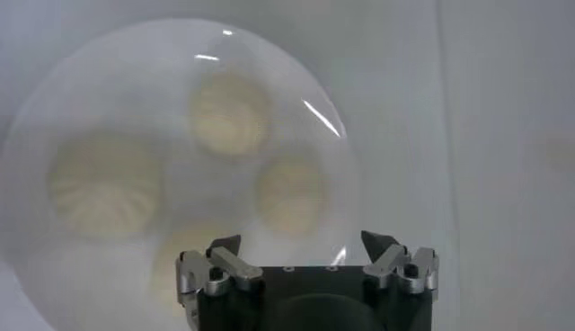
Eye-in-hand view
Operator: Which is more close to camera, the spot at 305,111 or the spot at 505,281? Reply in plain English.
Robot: Pretty sure it's the spot at 305,111.
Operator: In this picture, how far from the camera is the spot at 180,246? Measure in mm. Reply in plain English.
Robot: Somewhere near 272 millimetres.
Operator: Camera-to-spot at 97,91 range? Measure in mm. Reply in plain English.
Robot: It's about 245 millimetres away.
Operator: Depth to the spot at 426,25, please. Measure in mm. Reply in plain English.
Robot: I'd say 453 millimetres.
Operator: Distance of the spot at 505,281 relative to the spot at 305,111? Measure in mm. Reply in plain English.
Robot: 403 millimetres
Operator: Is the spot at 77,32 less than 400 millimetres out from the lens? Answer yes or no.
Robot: Yes.
